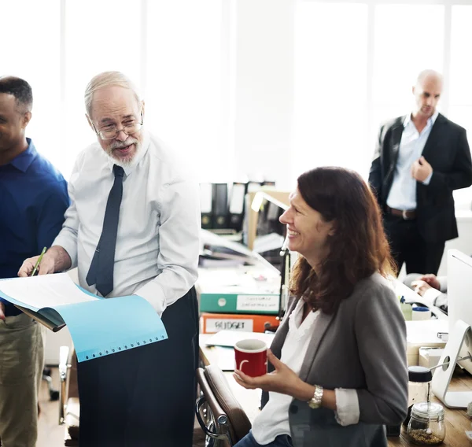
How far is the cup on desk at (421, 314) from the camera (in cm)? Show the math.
Edges: (412, 313), (431, 313)
Physical size ≈ 7.6 cm
Apparent size = 431 - 412 = 19 px
Focal length ≈ 610 px
Depth = focal length × physical size / apparent size = 610 × 7.6 / 19 = 244.0 cm
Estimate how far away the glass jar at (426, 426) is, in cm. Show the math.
Edges: (426, 401), (426, 445)
Physical size ≈ 11.1 cm
Apparent size = 445 - 401 = 44 px
Depth = focal length × physical size / apparent size = 610 × 11.1 / 44 = 153.9 cm
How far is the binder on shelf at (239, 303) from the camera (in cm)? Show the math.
Edges: (199, 303), (279, 304)
Physical size ≈ 33.3 cm
Apparent size = √((279 - 199)² + (304 - 303)²) = 80 px
Depth = focal length × physical size / apparent size = 610 × 33.3 / 80 = 253.9 cm
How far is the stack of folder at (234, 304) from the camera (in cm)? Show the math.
Edges: (199, 300), (279, 300)
Physical size ≈ 33.5 cm
Apparent size = 279 - 199 = 80 px
Depth = focal length × physical size / apparent size = 610 × 33.5 / 80 = 255.4 cm
